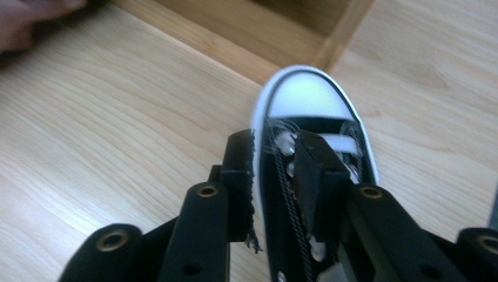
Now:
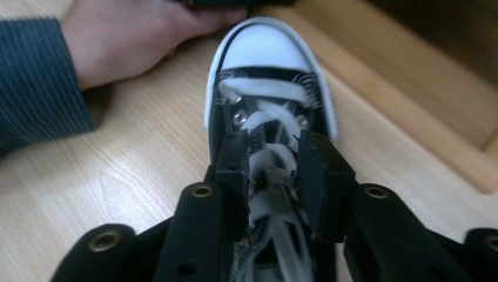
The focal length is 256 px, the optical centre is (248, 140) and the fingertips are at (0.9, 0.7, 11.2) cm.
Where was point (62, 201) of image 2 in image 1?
out of view
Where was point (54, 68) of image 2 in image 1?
out of view
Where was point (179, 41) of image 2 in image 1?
[16, 26]
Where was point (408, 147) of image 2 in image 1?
[248, 86]
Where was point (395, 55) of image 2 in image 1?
[229, 16]
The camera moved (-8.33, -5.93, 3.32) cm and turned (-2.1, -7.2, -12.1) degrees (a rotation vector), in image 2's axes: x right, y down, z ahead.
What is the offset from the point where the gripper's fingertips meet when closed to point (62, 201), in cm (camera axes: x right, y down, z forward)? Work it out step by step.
In image 1: out of view, so can't triangulate
Estimated depth ≈ 18.8 cm
Right of the camera = (x - centre x) × depth / focal length = (62 - 248) × 18.8 / 256 = -13.7 cm
Down from the camera = (y - centre y) × depth / focal length = (201 - 140) × 18.8 / 256 = 4.5 cm
From the fingertips = (right, down, depth) - fingertips = (-13.7, 4.5, 18.8) - (0.9, 0.7, 11.2) = (-14.6, 3.8, 7.6) cm
If I closed now, would that point be between the fingertips? no
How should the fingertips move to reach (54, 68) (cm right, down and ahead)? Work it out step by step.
In image 1: out of view, so can't triangulate
Estimated depth ≈ 15.5 cm
Right of the camera ≈ -11.9 cm
Down from the camera ≈ -4.4 cm
From the fingertips = (right, down, depth) - fingertips = (-11.9, -4.4, 15.5) - (0.9, 0.7, 11.2) = (-12.8, -5.1, 4.3) cm
If I closed now, would that point be between the fingertips? no
